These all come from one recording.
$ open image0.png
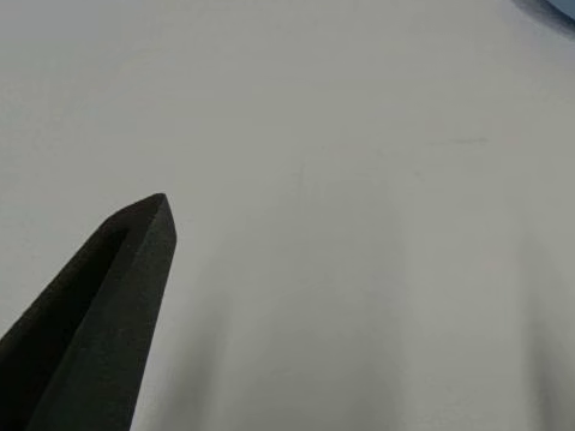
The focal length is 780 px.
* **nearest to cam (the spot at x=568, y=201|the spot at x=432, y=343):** the spot at x=432, y=343
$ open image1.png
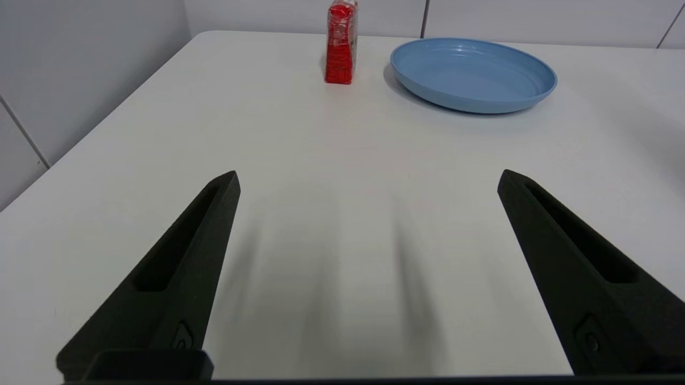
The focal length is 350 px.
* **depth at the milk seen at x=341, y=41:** 396 mm
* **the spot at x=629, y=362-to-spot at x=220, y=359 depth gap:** 110 mm
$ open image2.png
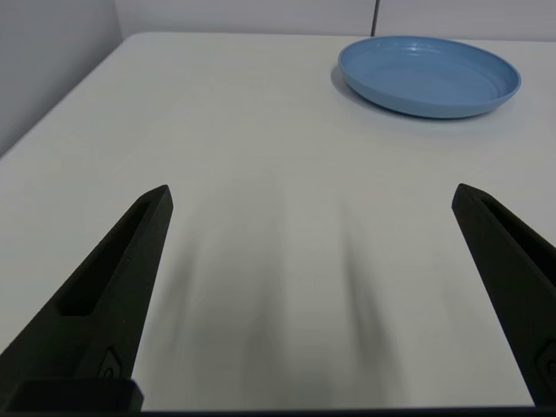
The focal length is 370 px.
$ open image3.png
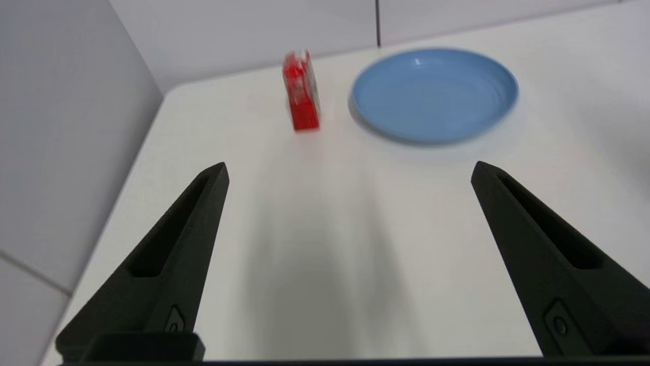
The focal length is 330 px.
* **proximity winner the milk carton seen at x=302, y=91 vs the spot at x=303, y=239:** the spot at x=303, y=239
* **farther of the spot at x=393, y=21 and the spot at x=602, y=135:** the spot at x=393, y=21
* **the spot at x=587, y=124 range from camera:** 356 mm
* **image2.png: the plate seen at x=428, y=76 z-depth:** 456 mm
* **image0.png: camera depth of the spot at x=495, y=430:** 209 mm
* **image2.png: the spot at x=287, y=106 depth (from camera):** 400 mm
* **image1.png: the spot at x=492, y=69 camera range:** 475 mm
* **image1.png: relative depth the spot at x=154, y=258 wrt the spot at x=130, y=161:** -218 mm
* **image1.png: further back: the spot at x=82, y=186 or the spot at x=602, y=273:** the spot at x=82, y=186
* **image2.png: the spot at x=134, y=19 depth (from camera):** 598 mm
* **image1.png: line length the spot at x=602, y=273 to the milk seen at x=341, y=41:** 378 mm
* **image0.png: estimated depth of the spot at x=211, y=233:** 286 mm
